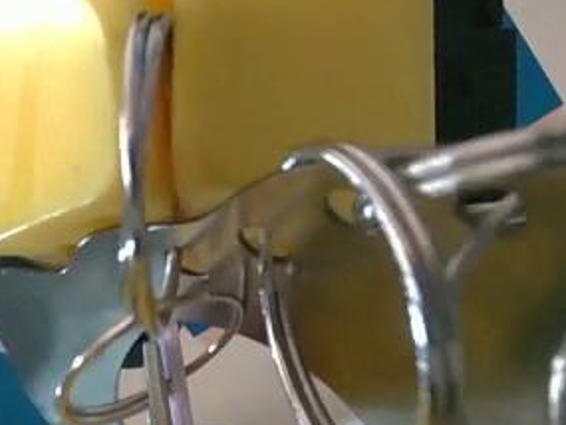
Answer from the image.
Distance of the point at (22, 159) from the lens (cm)?
=> 6.6 cm
The point at (418, 82) is less than 4 cm from camera, true? Write 1 for yes and 0 for no.
=> 0
What distance is the point at (223, 241) from the camera at (cm)?
=> 6.4 cm
So how far away from us is the point at (205, 215) in this picture (cm)?
=> 5.9 cm
Would you say the point at (70, 261) lies more than 9.8 cm from where the camera is? Write 1 for yes and 0 for no.
=> 0
Find the depth of the point at (197, 175). [cm]
=> 5.7 cm
In this picture, how far from the camera is the point at (66, 12) (cm)?
=> 5.8 cm
How much distance lies between the point at (197, 175) and the point at (223, 241), point to point (cm)?
=> 0.9 cm
